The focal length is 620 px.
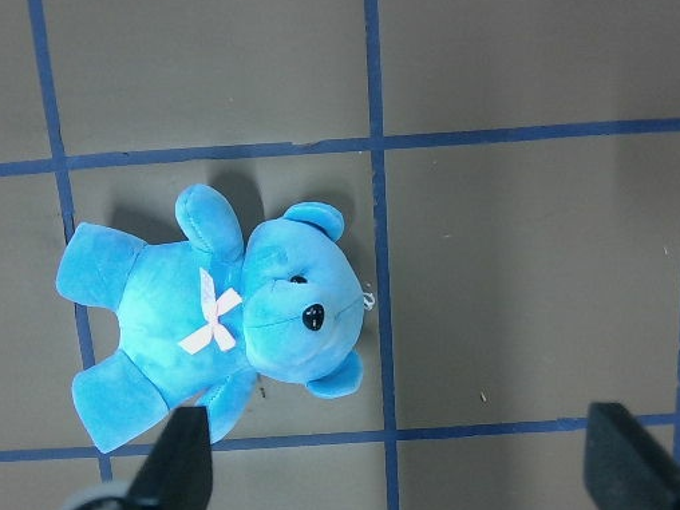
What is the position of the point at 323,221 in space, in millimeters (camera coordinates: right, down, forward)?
(-12, -24, 446)

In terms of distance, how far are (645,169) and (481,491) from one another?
28.4 cm

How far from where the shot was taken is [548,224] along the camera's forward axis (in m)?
0.471

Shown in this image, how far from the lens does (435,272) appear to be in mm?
477

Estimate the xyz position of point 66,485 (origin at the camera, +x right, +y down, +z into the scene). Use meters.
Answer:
(-0.223, 0.188, 0.503)

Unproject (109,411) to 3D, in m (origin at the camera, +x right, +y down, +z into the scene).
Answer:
(-0.156, 0.106, 0.417)

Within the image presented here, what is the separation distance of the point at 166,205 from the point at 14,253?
0.125m

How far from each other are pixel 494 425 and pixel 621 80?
280mm

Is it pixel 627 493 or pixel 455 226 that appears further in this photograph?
pixel 455 226

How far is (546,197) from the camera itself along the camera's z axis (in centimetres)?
46.9

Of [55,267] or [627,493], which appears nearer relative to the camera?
[627,493]

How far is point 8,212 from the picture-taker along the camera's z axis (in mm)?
475

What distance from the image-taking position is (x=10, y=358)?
19.29 inches

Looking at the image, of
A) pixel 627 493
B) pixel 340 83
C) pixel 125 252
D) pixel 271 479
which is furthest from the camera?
pixel 271 479

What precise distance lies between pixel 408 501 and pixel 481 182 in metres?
0.263

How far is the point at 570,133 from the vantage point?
18.22 inches

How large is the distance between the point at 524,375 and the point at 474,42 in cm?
25.7

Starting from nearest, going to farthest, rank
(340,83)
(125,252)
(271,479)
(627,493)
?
(627,493)
(125,252)
(340,83)
(271,479)

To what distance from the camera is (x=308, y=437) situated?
0.494 metres

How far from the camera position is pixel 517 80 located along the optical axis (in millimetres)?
459

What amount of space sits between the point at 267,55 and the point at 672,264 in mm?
346

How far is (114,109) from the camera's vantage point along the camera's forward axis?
46.5cm
